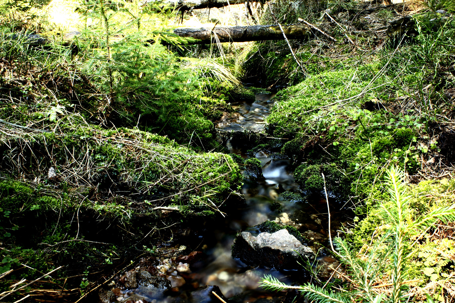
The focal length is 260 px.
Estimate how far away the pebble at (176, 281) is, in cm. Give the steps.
Endpoints: (167, 279), (183, 278)
Actual size ≈ 17.9 cm
Apparent size = √((183 - 167)² + (279 - 278)²) = 16 px
Depth = focal length × actual size / apparent size = 260 × 17.9 / 16 = 290.9 cm
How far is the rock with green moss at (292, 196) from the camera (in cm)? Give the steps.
Endpoints: (280, 194), (304, 199)
Actual size ≈ 37.7 cm
Apparent size = √((304 - 280)² + (199 - 194)²) = 25 px
Depth = focal length × actual size / apparent size = 260 × 37.7 / 25 = 392.1 cm
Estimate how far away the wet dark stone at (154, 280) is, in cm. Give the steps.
Endpoints: (137, 278), (170, 281)
Actual size ≈ 34.2 cm
Apparent size = √((170 - 137)² + (281 - 278)²) = 33 px
Depth = focal length × actual size / apparent size = 260 × 34.2 / 33 = 269.5 cm
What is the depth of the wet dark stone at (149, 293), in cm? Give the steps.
Endpoints: (135, 292), (163, 295)
Actual size ≈ 28.7 cm
Apparent size = √((163 - 135)² + (295 - 292)²) = 28 px
Depth = focal length × actual size / apparent size = 260 × 28.7 / 28 = 266.5 cm
